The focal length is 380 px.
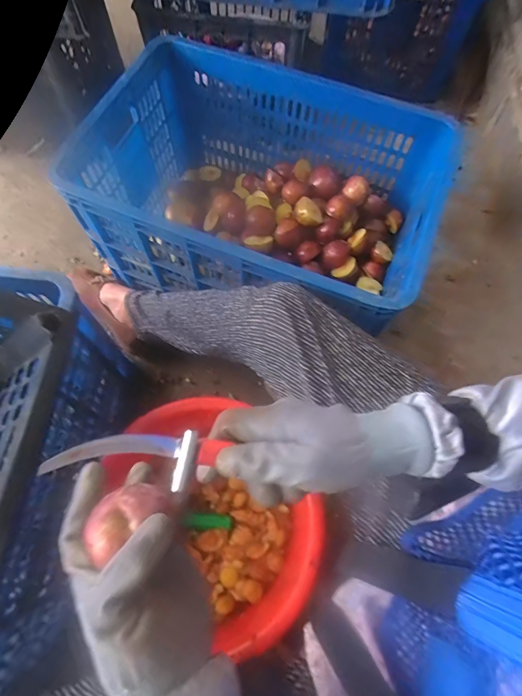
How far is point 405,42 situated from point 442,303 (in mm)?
715

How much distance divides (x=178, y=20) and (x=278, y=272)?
660 millimetres

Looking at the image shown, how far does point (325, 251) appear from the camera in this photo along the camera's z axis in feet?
2.287

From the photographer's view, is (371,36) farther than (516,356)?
Yes

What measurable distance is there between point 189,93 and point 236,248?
45.1cm

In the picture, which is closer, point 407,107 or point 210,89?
point 407,107

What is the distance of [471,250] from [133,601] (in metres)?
0.905

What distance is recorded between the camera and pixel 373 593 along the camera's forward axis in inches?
12.71

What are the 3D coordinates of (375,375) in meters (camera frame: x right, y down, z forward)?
(0.123, 0.029, 0.406)

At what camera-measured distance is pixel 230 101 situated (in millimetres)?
721

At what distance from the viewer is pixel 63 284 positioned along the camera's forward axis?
47.4 cm

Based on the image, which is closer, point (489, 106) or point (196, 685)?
point (196, 685)

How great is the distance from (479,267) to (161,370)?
2.366ft

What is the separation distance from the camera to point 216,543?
498 millimetres

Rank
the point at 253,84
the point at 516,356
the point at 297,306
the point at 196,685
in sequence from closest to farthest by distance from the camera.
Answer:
the point at 196,685
the point at 297,306
the point at 253,84
the point at 516,356

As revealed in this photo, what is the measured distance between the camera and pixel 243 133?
0.764m

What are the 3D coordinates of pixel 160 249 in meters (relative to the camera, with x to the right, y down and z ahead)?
(-0.156, -0.154, 0.587)

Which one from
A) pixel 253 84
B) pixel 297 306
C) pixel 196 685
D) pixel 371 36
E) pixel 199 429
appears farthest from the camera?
pixel 371 36

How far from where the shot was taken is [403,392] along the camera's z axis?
39.7 centimetres

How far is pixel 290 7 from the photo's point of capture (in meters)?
0.731

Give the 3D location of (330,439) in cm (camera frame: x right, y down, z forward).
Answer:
(4.3, 5.7, 23.5)

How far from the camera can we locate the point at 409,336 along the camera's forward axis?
77.3 centimetres

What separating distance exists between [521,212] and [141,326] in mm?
871
